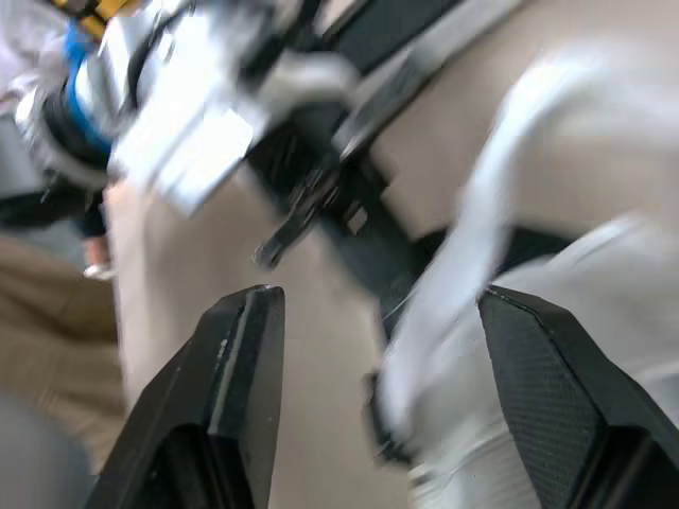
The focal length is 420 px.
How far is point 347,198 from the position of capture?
0.174 meters

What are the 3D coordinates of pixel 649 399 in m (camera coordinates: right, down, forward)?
(0.047, 0.022, 0.062)

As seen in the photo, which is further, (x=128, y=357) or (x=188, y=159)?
(x=128, y=357)

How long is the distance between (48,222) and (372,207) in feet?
0.799

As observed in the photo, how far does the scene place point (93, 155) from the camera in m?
0.255

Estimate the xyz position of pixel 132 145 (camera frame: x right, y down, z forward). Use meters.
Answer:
(-0.060, -0.031, 0.118)

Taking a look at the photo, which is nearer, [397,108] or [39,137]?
[397,108]

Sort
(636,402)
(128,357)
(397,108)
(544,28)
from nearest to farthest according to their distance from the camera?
(636,402) < (397,108) < (544,28) < (128,357)

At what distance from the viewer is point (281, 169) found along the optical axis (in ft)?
0.534

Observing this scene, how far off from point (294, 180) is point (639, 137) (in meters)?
0.151

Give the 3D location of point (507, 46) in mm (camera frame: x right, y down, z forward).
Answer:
(95, -119, 234)

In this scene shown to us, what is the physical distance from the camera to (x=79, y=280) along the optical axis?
0.862 meters

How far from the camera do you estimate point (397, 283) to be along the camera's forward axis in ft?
0.515

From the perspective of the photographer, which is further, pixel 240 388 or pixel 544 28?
pixel 544 28

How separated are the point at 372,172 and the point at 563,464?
13.7 cm

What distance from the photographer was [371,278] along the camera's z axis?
6.45 inches

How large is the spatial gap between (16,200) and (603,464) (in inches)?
12.42

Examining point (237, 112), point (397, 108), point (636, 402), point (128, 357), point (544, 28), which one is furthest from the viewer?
point (128, 357)

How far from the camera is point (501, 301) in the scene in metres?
0.092

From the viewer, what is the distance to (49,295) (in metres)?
0.827

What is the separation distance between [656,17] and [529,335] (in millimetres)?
212

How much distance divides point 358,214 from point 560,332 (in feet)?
0.359

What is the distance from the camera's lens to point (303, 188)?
16.3 cm
